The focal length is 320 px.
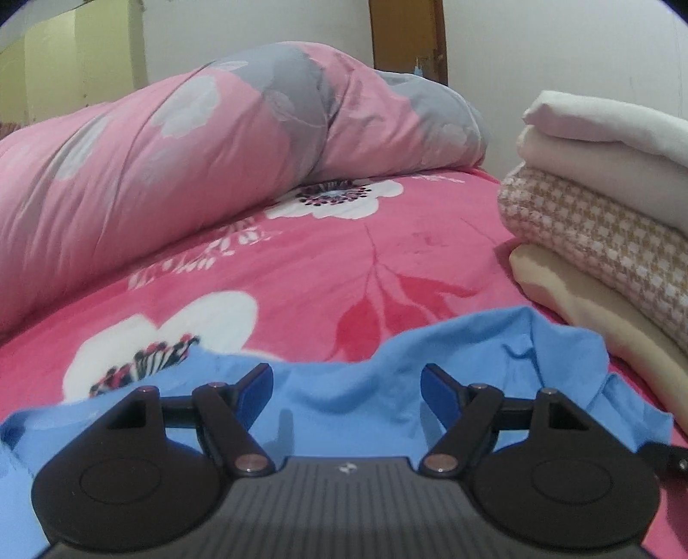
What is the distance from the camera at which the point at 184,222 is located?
35.5cm

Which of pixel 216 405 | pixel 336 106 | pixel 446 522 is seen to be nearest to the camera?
pixel 446 522

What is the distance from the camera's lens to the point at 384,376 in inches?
6.88

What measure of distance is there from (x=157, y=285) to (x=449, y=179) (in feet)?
1.65

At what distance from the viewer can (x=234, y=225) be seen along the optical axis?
400 millimetres

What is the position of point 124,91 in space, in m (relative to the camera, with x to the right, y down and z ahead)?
(-1.342, -1.204, 1.281)

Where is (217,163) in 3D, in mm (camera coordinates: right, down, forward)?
(-158, -156, 344)

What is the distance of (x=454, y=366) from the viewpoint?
0.601 feet

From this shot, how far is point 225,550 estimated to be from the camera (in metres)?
0.04

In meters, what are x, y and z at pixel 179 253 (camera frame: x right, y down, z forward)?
(-0.203, -0.046, 0.347)

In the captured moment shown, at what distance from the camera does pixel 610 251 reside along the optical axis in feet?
0.54

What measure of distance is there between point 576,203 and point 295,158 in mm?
368

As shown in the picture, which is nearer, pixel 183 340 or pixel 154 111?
pixel 183 340

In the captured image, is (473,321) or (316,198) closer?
(473,321)

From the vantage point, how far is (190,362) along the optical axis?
209 mm

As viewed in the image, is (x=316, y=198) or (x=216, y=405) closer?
(x=216, y=405)

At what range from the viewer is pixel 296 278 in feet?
0.96

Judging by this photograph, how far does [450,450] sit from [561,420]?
0.136ft

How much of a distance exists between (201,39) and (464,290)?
7.823 feet

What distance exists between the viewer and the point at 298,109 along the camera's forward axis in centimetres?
39.5

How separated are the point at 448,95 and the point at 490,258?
0.45 meters

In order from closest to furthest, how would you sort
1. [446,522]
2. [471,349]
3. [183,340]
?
[446,522]
[471,349]
[183,340]

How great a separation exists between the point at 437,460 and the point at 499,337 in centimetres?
15.4
